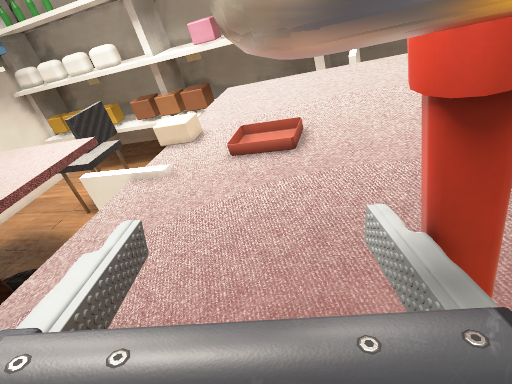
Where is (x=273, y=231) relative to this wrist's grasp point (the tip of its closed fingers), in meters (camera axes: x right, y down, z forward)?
(0.044, 0.079, 0.657)

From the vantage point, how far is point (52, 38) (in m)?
3.413

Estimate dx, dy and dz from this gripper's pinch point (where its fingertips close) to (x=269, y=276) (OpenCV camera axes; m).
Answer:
(0.029, 0.159, 0.536)

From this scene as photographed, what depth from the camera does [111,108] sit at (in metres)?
3.238

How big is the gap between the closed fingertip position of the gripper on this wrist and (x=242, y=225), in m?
0.715

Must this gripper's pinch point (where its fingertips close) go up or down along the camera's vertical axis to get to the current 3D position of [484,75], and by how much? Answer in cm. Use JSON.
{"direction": "up", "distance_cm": 5.0}

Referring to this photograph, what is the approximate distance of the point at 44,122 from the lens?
3.615 metres

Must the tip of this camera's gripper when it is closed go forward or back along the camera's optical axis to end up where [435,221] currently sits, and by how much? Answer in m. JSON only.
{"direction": "back", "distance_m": 0.038}

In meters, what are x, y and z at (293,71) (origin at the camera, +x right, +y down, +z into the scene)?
(0.331, -1.064, 2.928)

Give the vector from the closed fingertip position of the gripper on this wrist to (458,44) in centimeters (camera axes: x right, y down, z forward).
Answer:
(5.4, -5.7, -7.6)

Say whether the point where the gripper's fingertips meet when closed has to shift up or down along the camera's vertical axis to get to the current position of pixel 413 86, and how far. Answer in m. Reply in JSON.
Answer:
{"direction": "up", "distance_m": 0.052}

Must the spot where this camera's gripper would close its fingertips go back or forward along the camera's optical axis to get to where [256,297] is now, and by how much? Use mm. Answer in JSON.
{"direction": "forward", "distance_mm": 498}

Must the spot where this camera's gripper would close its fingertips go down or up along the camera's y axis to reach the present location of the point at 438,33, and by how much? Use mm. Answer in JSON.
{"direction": "up", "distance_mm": 61}

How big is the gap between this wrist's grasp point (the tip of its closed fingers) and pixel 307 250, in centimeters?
59.3

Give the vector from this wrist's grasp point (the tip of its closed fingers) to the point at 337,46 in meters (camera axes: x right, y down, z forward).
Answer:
(0.013, -0.041, -0.113)

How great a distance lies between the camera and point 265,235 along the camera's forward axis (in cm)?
81.5

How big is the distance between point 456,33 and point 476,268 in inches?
3.62

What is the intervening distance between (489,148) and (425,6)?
8.1 cm

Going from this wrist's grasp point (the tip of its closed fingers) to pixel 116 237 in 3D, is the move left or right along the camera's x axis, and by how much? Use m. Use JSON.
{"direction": "left", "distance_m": 0.059}
